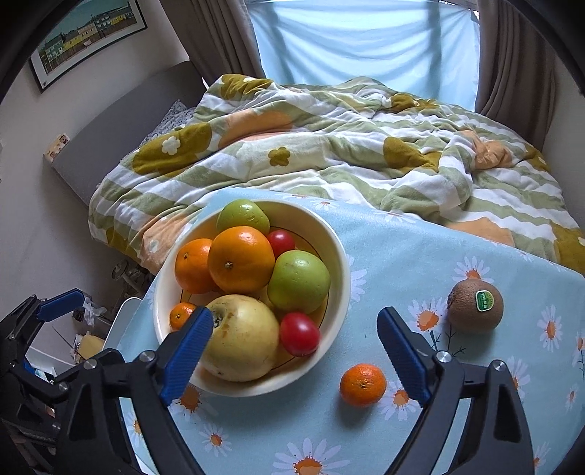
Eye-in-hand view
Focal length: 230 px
Camera-frame coordinates of the kiwi (x right, y down, z forward), in centimeters? (14.9, 4.4, 13.7)
so where's the mandarin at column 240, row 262 relative to the camera? x, y, z please, in centimeters, axes x right, y down, z forward. (-4.0, 1.0, 16.8)
